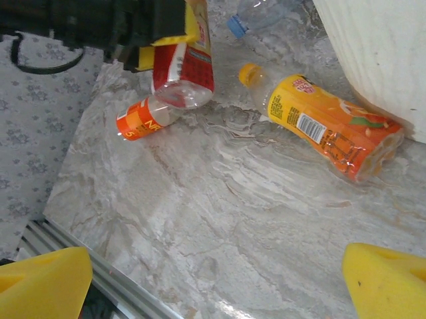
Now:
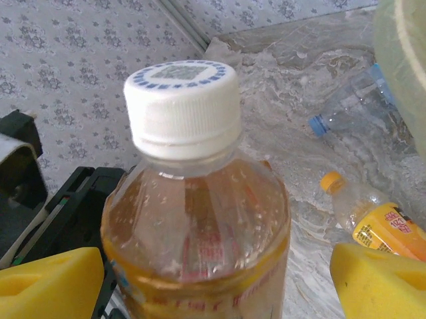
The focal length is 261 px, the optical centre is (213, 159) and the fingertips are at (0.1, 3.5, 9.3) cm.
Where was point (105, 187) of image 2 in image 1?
out of view
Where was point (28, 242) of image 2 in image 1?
out of view
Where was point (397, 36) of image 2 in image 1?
out of view
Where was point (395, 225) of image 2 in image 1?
[301, 89]
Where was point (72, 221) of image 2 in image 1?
out of view
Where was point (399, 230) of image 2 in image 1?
[304, 92]
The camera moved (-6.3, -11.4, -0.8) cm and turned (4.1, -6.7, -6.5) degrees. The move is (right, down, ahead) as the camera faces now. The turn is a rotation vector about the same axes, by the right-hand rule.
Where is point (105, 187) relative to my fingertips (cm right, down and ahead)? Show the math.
In image 1: out of view, so can't triangulate
Depth ≈ 14.7 cm
Right of the camera = (x - centre x) × depth / focal length = (105 - 213) × 14.7 / 261 = -6.1 cm
Down from the camera = (y - centre y) × depth / focal length = (187 - 159) × 14.7 / 261 = 1.6 cm
Offset = (right, down, depth) - fingertips = (-6.1, 1.6, 14.7) - (0.1, 3.5, 9.3) = (-6.2, -1.9, 5.4) cm
Between the fingers? no
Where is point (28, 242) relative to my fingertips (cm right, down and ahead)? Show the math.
In image 1: out of view, so can't triangulate
Depth ≈ 12.9 cm
Right of the camera ≈ -9.3 cm
Down from the camera ≈ 4.1 cm
Offset = (right, down, depth) - fingertips = (-9.3, 4.1, 12.9) - (0.1, 3.5, 9.3) = (-9.4, 0.6, 3.6) cm
Between the fingers? no
